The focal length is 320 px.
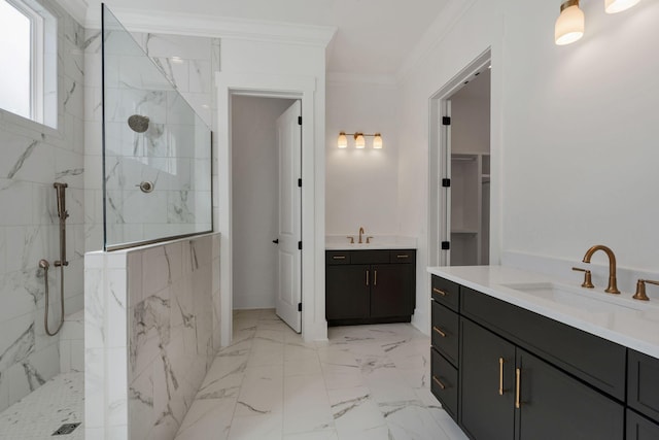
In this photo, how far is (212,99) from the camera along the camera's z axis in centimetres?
279

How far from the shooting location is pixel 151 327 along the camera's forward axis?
1439 mm

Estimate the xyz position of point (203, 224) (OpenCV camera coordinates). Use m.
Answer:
(-1.03, 0.03, 2.57)

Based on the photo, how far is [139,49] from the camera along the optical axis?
1.64m

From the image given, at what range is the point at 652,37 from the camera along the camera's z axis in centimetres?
116

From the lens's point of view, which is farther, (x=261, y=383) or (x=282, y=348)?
(x=282, y=348)

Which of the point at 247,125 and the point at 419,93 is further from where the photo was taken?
the point at 247,125

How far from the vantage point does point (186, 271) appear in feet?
6.37

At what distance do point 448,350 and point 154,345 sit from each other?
1.46m

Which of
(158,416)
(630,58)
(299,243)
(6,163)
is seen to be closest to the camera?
(630,58)

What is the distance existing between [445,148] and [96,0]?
3155 mm

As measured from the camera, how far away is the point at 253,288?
389 centimetres

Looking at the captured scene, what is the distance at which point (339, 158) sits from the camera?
3668 mm

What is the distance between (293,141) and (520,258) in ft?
7.01

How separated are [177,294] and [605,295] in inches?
78.5

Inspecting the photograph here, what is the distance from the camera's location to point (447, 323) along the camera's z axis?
5.56ft

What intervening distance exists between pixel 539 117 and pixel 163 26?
9.68 feet

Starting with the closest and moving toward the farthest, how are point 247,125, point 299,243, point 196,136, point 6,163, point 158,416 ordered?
1. point 158,416
2. point 6,163
3. point 196,136
4. point 299,243
5. point 247,125

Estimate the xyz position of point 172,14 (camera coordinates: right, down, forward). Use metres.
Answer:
(-1.32, -1.72, 2.66)

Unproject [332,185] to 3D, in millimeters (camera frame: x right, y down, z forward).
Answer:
(30, -395, 3676)

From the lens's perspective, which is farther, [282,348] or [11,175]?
[282,348]

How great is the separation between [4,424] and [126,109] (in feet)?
5.86

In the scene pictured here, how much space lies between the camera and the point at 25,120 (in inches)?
79.1
